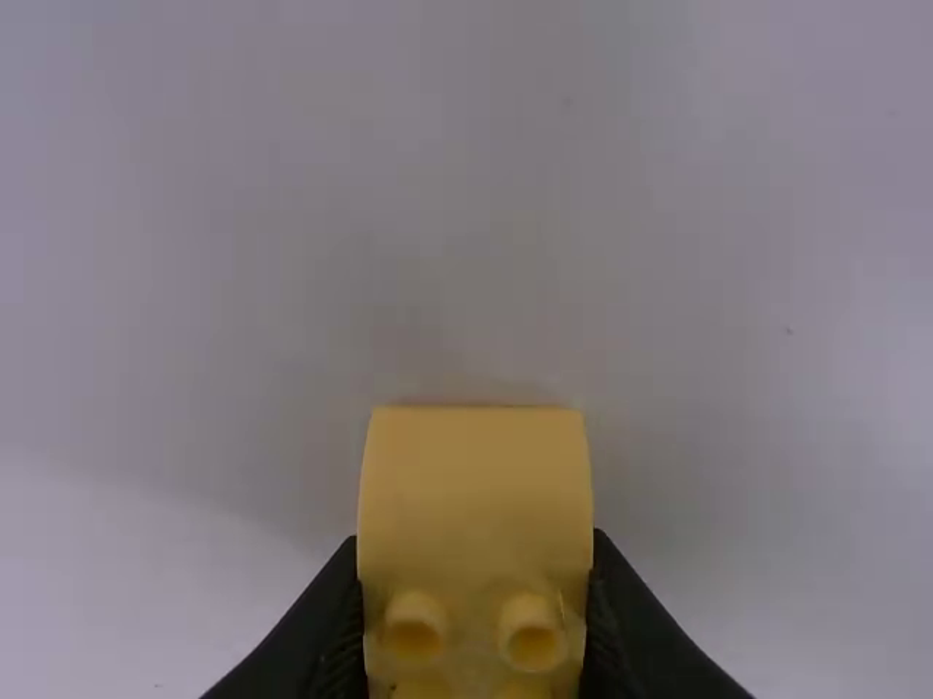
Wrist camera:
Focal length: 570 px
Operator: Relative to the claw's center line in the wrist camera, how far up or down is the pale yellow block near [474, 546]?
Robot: Up: 1.7 cm
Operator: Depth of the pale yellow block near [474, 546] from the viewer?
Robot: 7.6 cm
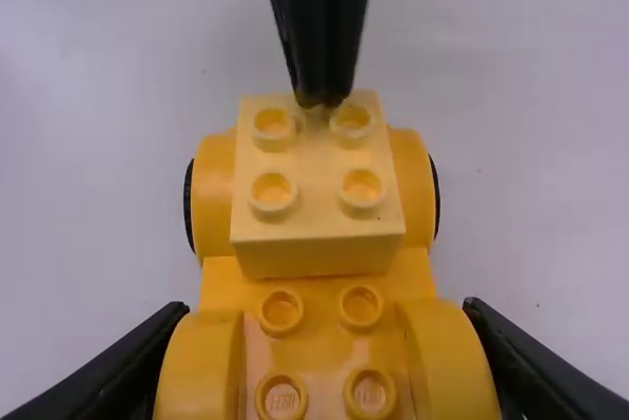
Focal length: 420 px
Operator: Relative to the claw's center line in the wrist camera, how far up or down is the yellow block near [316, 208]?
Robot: Up: 3.1 cm
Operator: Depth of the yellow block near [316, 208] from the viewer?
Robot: 8.1 cm
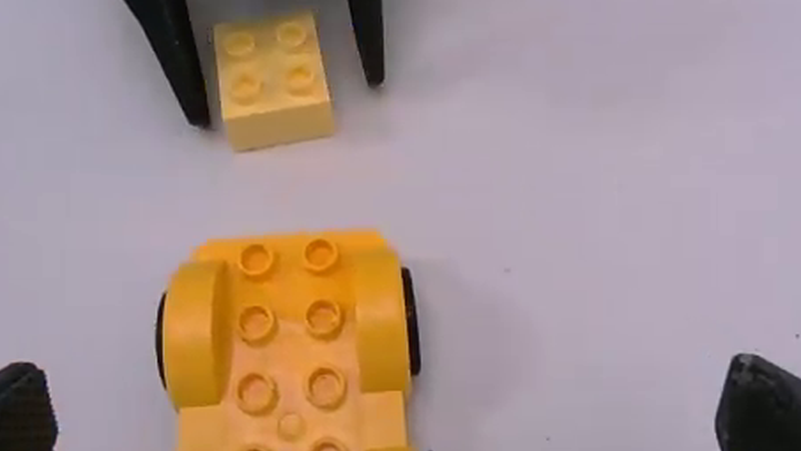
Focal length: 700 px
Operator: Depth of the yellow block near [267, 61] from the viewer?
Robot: 21.4 cm
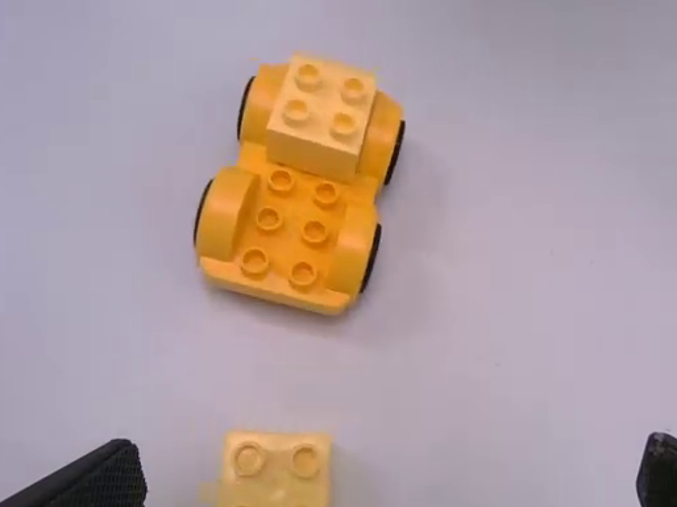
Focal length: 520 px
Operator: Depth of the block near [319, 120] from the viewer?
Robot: 17.7 cm
